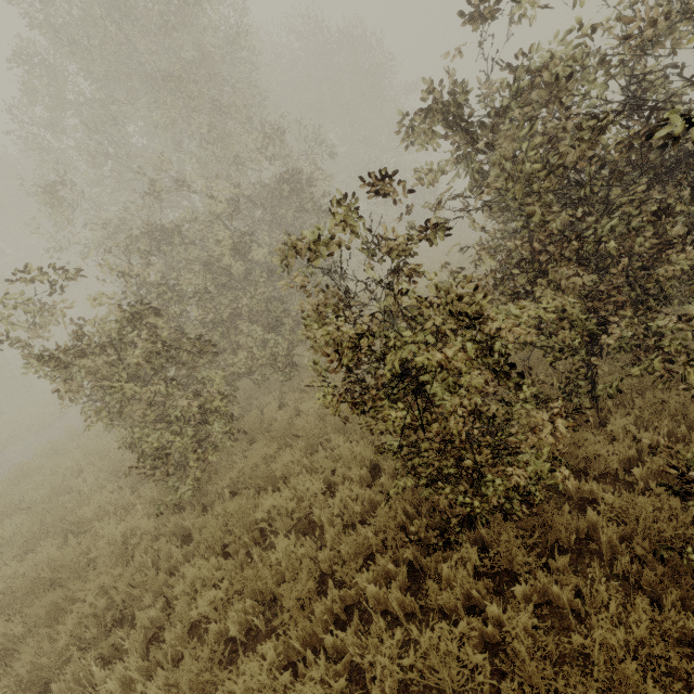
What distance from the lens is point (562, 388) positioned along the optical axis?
4598 millimetres

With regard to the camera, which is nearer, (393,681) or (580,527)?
(393,681)

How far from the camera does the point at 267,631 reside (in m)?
4.00

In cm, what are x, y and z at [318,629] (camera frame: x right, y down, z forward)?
(-29, 287, 353)

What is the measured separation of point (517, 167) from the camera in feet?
12.3

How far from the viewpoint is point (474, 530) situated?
4.36 meters

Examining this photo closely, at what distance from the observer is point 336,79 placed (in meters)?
19.8

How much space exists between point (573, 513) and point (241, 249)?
807cm

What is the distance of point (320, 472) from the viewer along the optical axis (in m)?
5.79

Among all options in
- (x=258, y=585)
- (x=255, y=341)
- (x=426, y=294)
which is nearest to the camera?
(x=258, y=585)

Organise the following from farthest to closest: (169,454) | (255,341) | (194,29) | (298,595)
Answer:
1. (194,29)
2. (255,341)
3. (169,454)
4. (298,595)

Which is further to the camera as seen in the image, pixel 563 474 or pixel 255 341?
pixel 255 341

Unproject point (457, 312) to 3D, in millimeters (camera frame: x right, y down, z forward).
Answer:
(709, -220, 2236)

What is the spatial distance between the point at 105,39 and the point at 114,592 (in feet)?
39.7

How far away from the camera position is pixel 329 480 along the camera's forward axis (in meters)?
5.82

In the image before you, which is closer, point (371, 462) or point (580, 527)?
point (580, 527)

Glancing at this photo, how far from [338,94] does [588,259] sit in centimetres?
2300

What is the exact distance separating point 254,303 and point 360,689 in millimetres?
6777

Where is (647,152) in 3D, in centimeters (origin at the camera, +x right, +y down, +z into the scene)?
(308, -199, 355)

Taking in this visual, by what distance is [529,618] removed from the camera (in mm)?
3305

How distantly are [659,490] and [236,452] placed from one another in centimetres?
681

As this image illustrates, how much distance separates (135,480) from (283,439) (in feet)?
11.4

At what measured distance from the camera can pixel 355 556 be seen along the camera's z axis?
4.40 meters
